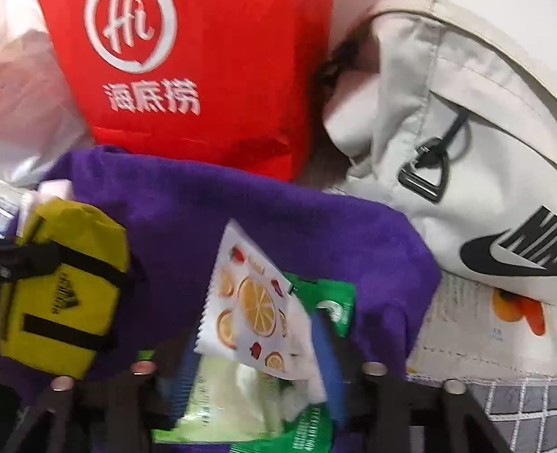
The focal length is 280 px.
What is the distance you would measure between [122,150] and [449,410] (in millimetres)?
292

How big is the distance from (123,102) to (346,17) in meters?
0.202

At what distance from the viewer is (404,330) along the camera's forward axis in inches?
5.41

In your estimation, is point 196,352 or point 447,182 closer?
point 196,352

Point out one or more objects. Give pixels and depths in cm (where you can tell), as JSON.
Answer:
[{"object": "white fruit-print sachet", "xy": [248, 306]}, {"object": "beige Nike bag", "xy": [480, 153], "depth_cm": 13.0}, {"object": "green tissue pack", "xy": [225, 406], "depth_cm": 10.9}, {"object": "green sachet", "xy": [298, 438], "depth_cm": 11.9}]

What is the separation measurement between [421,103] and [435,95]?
0.040ft

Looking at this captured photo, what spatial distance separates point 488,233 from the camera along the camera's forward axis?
14.7 centimetres

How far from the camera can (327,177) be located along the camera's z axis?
25.7cm

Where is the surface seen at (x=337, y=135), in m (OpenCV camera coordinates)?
(0.042, -0.064, 0.188)

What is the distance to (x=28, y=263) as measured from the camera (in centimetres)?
10.3

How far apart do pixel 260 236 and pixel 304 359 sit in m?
0.100

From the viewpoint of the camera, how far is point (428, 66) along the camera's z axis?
4.91 inches

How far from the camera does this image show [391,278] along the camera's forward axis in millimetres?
158

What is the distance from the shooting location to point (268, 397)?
0.112 m

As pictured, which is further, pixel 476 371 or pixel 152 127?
pixel 152 127

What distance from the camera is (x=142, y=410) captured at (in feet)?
0.185

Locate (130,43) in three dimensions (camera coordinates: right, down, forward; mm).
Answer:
(-99, -130, 144)
